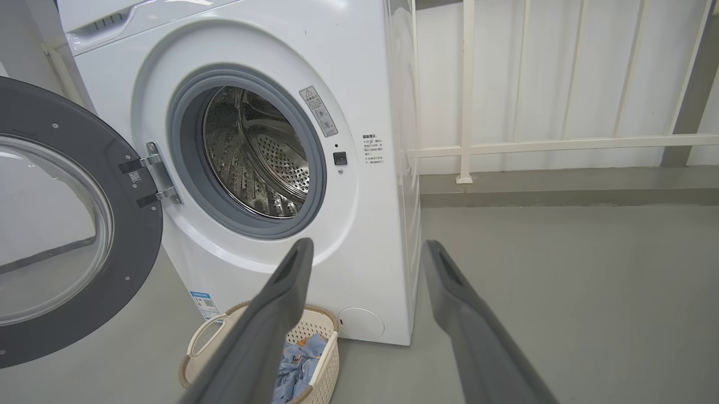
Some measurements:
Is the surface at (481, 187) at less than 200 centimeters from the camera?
Yes
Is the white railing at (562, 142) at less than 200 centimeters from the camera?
Yes
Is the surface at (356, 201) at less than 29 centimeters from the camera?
No
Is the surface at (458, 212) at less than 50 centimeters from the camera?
No
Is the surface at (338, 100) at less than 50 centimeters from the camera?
Yes
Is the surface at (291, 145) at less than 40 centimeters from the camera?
No
